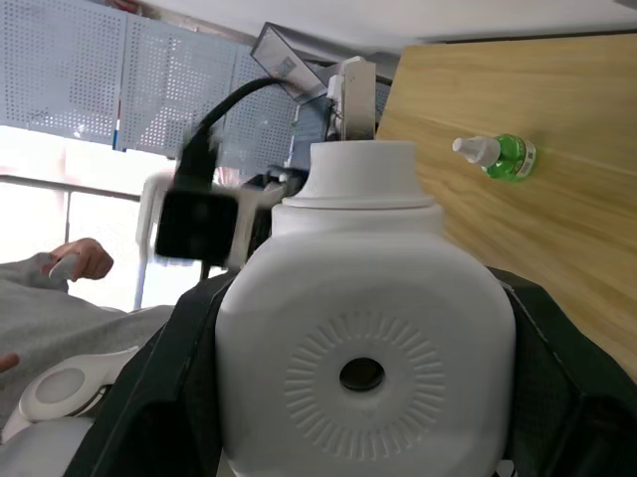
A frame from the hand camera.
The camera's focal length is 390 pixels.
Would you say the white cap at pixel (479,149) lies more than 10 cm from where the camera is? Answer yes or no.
yes
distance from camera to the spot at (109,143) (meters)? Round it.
1.45 m
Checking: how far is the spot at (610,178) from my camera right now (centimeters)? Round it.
30 cm
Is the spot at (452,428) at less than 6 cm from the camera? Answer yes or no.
no
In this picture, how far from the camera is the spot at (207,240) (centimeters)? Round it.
21 cm
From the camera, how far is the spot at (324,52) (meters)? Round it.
1.08 m
